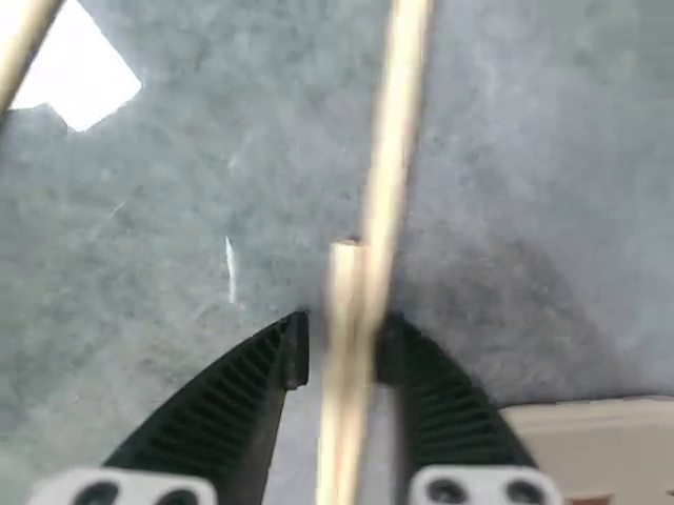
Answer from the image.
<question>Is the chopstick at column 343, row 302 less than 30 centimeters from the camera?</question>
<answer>yes</answer>
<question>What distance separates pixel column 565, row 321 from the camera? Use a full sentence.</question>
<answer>The distance between the camera and pixel column 565, row 321 comes out to 12.1 centimeters.</answer>
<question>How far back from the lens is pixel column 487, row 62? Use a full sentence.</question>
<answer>The z-distance from the camera to pixel column 487, row 62 is 9.8 centimeters.</answer>
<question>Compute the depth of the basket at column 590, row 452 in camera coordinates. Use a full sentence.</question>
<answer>The range from the camera to the basket at column 590, row 452 is 12.4 centimeters.</answer>
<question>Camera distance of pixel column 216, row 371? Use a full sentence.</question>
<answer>The z-distance from the camera to pixel column 216, row 371 is 9.8 centimeters.</answer>
